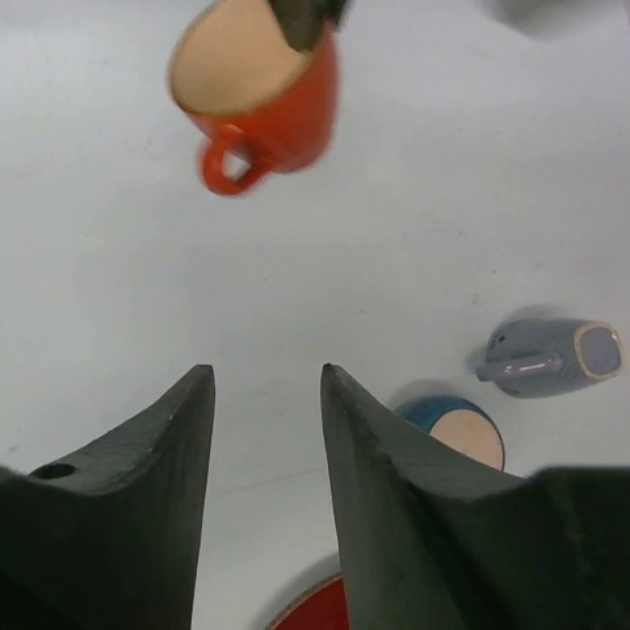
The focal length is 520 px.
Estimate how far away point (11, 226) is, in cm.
37.7
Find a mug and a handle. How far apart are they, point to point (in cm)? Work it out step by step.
Mug: at (272, 108), depth ≈ 18.1 cm
Handle: at (549, 361), depth ≈ 38.4 cm
Difference in the image plane ≈ 23.5 cm
Depth difference = 38.4 − 18.1 = 20.3 cm
Straight-line distance = √(difference in the image plane² + depth difference²) = √(23.5² + 20.3²) = 31.1 cm
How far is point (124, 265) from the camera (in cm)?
39.2
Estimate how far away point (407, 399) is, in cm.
42.6
